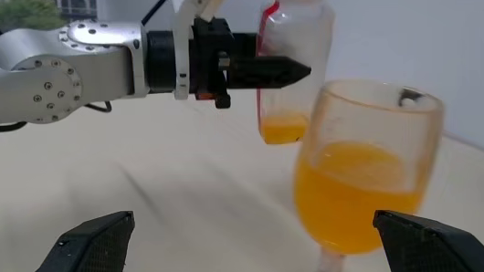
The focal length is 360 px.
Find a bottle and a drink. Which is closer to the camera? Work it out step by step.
Bottle: pixel (297, 23), depth ≈ 27.4 cm
Drink: pixel (355, 179), depth ≈ 17.2 cm
Depths: 17.2 < 27.4
Answer: drink
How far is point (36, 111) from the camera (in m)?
0.269
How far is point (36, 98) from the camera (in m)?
0.266
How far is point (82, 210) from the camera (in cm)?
36.1
